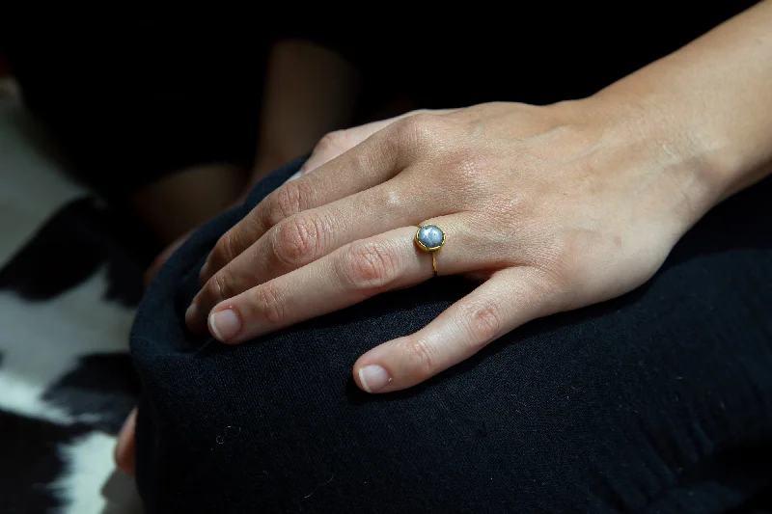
The gold ring is how far from the camera?
(A) 322 mm (B) 157 mm
(A) 322 mm
